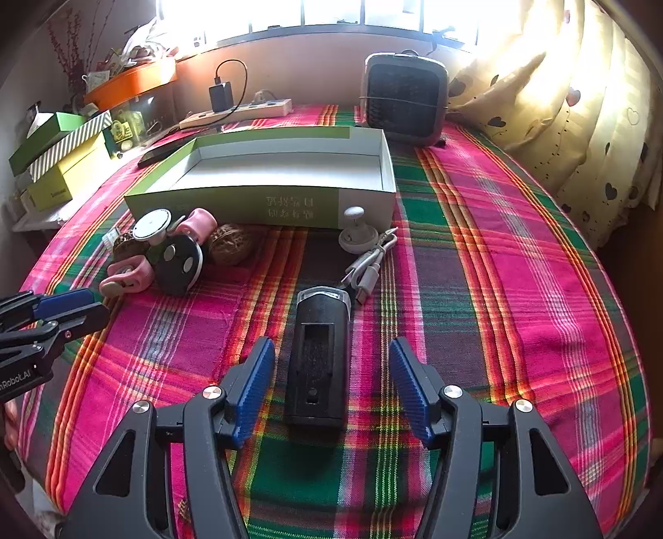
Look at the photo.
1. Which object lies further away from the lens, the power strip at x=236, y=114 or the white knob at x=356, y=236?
the power strip
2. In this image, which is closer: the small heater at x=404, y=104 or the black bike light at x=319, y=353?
the black bike light
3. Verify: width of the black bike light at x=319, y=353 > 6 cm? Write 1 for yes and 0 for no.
0
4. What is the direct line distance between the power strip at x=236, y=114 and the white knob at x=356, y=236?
about 45.8 cm
